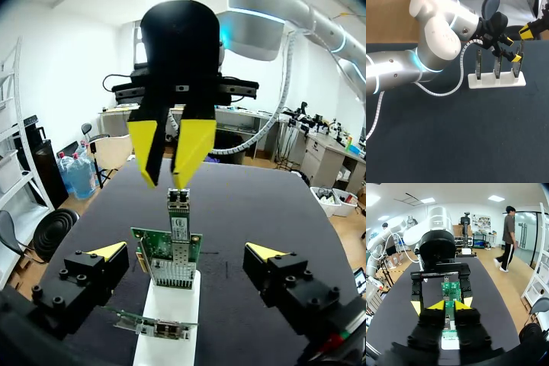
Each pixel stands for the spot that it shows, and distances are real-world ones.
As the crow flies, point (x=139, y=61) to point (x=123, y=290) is 135.4 inches.
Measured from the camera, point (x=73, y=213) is 25.6 inches away.
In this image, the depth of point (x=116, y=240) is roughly 11.4 inches.
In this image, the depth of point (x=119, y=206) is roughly 14.9 inches.
